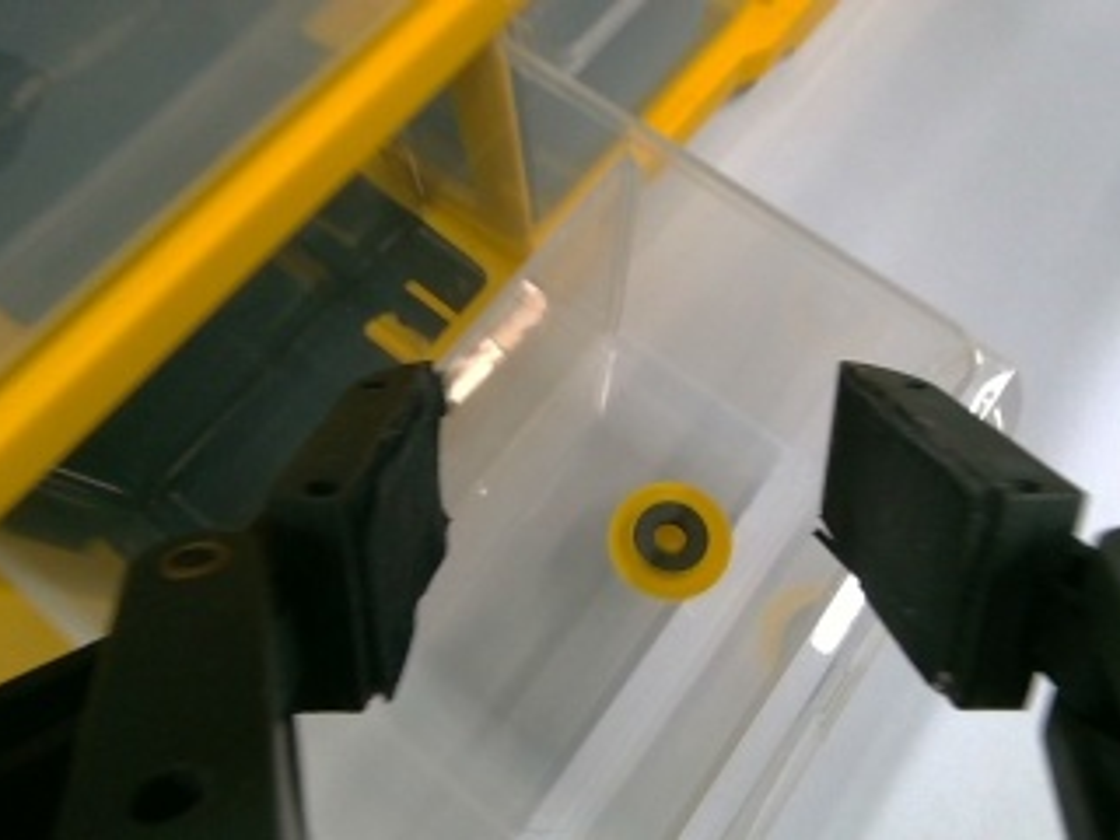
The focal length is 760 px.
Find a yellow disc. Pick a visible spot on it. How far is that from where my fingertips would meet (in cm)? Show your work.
Where the fingertips would meet: at (652, 433), depth ≈ 11.2 cm
Yellow disc: at (670, 523), depth ≈ 20.1 cm
Ahead = object depth - fingertip depth = 20.1 - 11.2 = 8.9 cm
Right of the fingertips ≈ 1.3 cm
Down from the fingertips ≈ 2.5 cm
Total distance = √(ahead² + right² + down²) = √(8.9² + 1.3² + 2.5²) = 9.3 cm
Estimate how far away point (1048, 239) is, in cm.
24.4
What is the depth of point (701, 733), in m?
0.195
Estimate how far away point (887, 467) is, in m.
0.090
